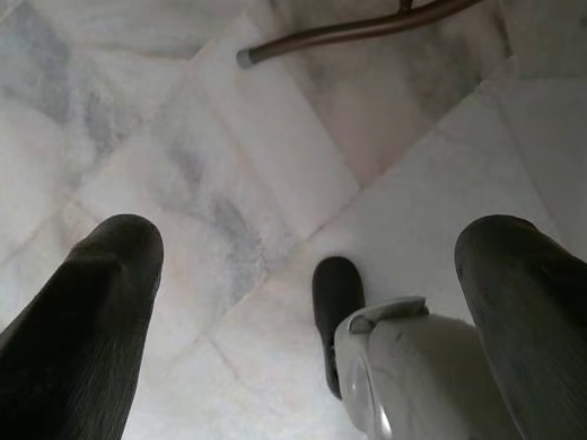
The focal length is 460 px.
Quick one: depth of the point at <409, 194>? 63.7 cm
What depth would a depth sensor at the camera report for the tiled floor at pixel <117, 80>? 64.6 cm
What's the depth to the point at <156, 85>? 64.5 cm
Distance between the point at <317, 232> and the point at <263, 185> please 10.1 cm
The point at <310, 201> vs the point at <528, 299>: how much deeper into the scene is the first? 56.2 cm
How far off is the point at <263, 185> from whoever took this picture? 64.0 cm
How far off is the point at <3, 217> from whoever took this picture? 64.2 cm
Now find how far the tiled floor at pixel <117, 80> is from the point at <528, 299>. 67.5 cm
